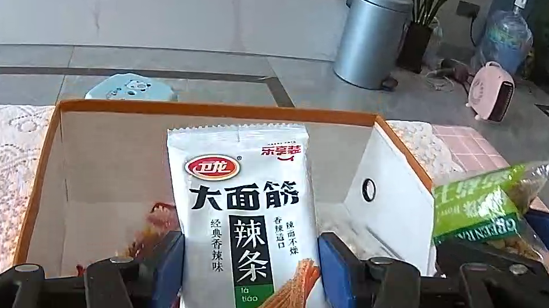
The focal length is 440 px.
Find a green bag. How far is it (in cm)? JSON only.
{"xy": [487, 211], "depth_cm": 16.4}
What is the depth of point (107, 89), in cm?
105.2
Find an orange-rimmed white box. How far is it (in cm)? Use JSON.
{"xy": [219, 113], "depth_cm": 36.0}
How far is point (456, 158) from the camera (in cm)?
59.3
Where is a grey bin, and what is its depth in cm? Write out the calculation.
Pixel: (371, 33)
Edge pixels: (343, 31), (401, 41)
Size in the image = √((401 − 343)² + (41 − 31)²) = 59 px
True size ≈ 23.5 cm
Depth = focal length × true size / size in the image = 440 × 23.5 / 59 = 175.3 cm
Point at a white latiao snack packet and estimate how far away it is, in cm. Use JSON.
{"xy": [245, 217], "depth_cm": 15.2}
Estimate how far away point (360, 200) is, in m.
0.426
